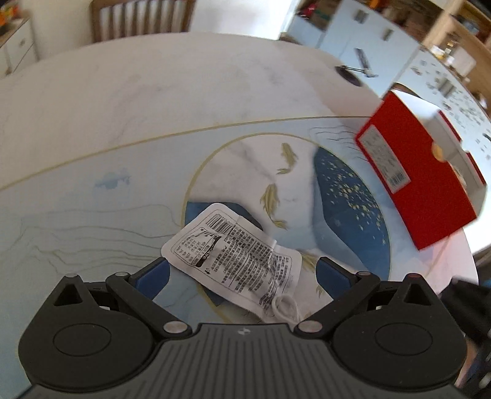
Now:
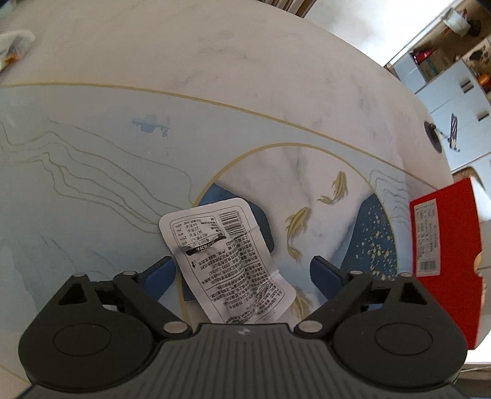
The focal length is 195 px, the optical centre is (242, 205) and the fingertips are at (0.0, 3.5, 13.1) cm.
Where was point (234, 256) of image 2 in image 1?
[235, 247]
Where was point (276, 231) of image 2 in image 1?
[256, 214]
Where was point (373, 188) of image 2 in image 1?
[317, 143]
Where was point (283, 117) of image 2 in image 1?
[215, 123]
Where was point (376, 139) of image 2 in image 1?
[300, 102]
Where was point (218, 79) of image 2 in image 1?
[148, 117]
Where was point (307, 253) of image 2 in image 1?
[290, 218]
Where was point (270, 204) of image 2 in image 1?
[240, 196]
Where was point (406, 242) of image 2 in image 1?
[368, 171]
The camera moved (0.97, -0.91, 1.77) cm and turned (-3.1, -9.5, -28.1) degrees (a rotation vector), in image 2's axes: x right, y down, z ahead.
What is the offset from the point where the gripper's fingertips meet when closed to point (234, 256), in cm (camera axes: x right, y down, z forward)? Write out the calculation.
Same point in image 1: (235, 247)
Lens distortion: too large to triangulate
Estimated depth ≈ 12.6 cm
Right of the camera = (x − centre x) × depth / focal length = (234 − 242) × 12.6 / 195 = -0.5 cm
Down from the camera = (y − centre y) × depth / focal length = (256 − 205) × 12.6 / 195 = 3.3 cm
From the fingertips = (right, down, depth) − fingertips = (-0.5, 3.3, 12.6) − (0.0, 3.5, 13.1) = (-0.5, -0.2, -0.5) cm
Between the fingers? yes
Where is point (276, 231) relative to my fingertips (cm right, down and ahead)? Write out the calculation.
Same point in image 1: (256, 214)
Lens distortion: small
Corrected for the turn = (256, 214) rotated by (3.1, 9.5, 28.1) degrees = (284, 217)
Parallax in y = 217 − 231 = -14 px
Pixels from centre = 217 − 205 = 12 px
Depth = (focal length × move down − pixels from centre × move ahead) / parallax = (195 × (-0.91) − 12 × 1.77) / (-14) = (-177.45 − 21.24) / (-14) = -198.69 / (-14) = 14.2 cm
Right of the camera = (x − centre x) × depth / focal length = (276 − 242) × 14.2 / 195 = 2.5 cm
Down from the camera = (y − centre y) × depth / focal length = (231 − 205) × 14.2 / 195 = 1.9 cm
From the fingertips = (right, down, depth) − fingertips = (2.5, 1.9, 14.2) − (0.0, 3.5, 13.1) = (2.5, -1.6, 1.1) cm
Between the fingers? maybe
